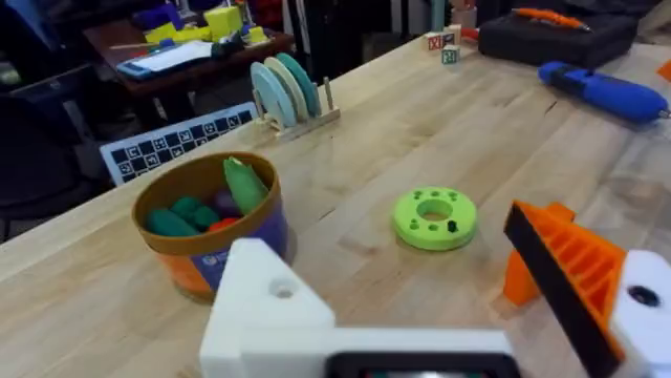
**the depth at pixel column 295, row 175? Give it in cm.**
54.7 cm

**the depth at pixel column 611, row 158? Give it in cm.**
47.9 cm

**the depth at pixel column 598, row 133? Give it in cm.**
52.6 cm

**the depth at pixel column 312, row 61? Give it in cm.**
263.4 cm

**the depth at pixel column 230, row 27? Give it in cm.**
153.4 cm

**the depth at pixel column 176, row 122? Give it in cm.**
158.1 cm

